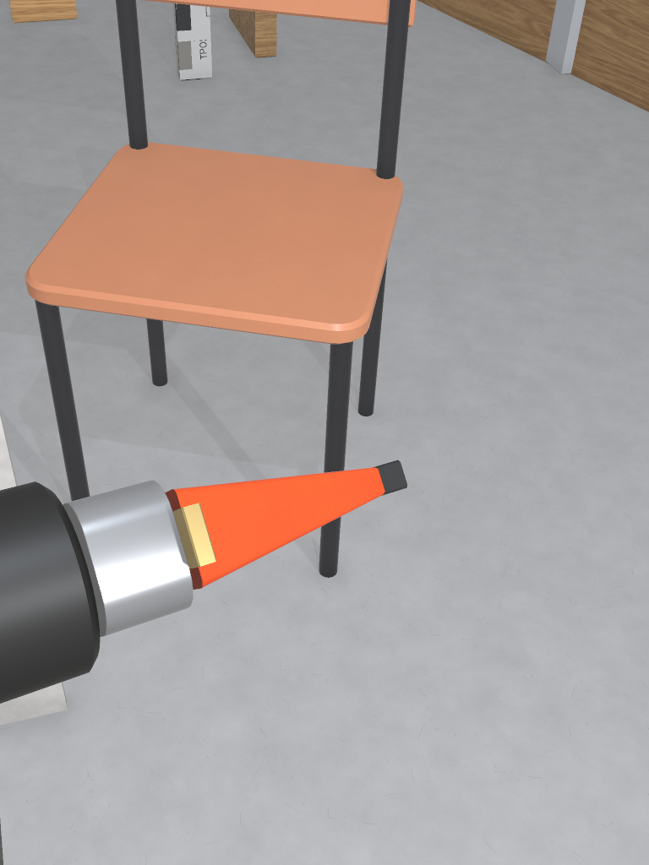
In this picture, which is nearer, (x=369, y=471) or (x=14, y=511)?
(x=14, y=511)

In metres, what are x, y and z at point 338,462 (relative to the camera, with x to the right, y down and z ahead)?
(0.019, 0.040, 1.353)

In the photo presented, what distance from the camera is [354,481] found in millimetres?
356

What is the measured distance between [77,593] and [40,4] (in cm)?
325.9

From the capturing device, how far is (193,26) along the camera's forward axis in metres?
2.77

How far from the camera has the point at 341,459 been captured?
1.35m

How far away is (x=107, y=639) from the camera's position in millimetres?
1408

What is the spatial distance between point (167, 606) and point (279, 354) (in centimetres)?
162.8

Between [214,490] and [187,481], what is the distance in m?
1.34

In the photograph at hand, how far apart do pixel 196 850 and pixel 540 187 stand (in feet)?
5.94

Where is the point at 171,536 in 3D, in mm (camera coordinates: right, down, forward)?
(-46, 31, 302)

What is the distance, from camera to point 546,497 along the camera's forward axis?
1.65 meters

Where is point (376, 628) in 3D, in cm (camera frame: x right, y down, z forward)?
(7.4, 28.0, 144.0)

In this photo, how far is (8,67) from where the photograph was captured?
2.89 m

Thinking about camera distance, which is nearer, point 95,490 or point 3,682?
point 3,682

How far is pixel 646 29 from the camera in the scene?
273.4 centimetres

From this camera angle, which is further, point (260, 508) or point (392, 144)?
point (392, 144)

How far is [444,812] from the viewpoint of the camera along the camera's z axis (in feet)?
4.05

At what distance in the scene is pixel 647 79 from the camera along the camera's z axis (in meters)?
2.79

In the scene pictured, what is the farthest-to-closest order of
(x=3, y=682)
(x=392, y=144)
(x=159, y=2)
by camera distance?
(x=159, y=2), (x=392, y=144), (x=3, y=682)

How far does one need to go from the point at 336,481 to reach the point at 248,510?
1.50 inches

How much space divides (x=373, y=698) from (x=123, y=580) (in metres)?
1.11

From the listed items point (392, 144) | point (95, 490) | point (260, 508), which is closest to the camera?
point (260, 508)
